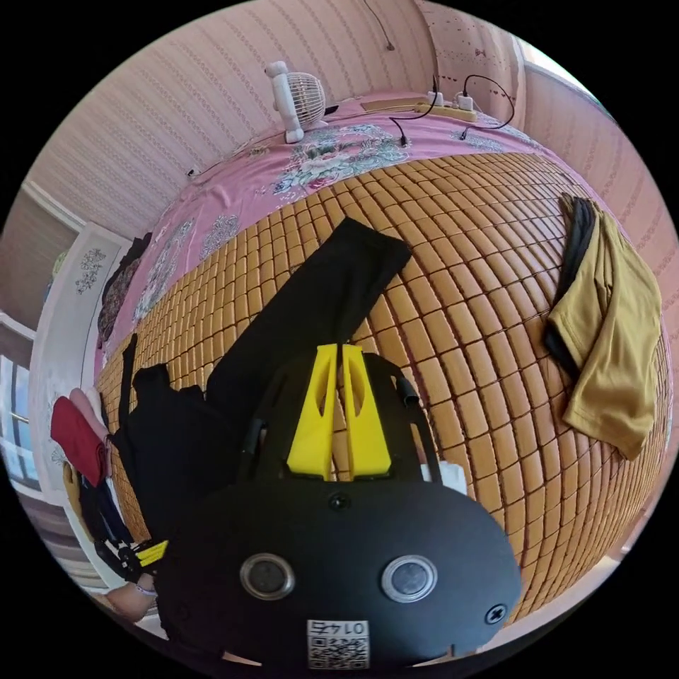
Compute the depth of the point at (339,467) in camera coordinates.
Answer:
18.8 cm.
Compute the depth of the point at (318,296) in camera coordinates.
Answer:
23.6 cm.
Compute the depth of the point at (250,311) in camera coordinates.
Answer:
27.4 cm.
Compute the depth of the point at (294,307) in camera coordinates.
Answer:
24.1 cm.
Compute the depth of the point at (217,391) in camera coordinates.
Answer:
24.7 cm.
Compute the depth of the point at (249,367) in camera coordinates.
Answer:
24.1 cm.
